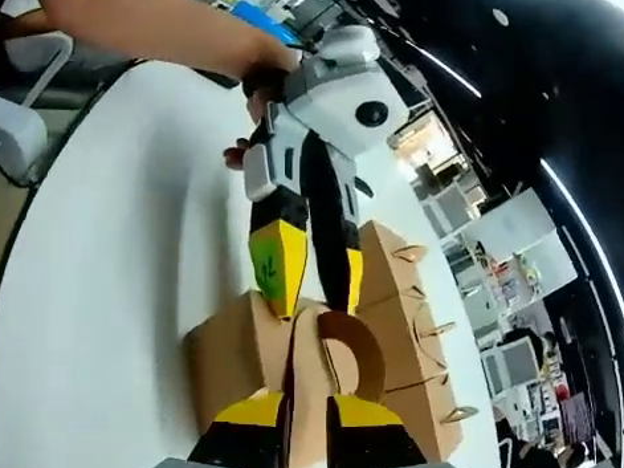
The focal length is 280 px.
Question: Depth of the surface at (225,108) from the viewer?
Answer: ~386 millimetres

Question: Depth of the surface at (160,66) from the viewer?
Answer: ~318 millimetres

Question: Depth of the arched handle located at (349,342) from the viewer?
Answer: ~146 millimetres

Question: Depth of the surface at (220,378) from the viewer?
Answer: ~135 millimetres

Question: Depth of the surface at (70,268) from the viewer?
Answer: ~131 millimetres

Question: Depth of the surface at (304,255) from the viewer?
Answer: ~146 millimetres

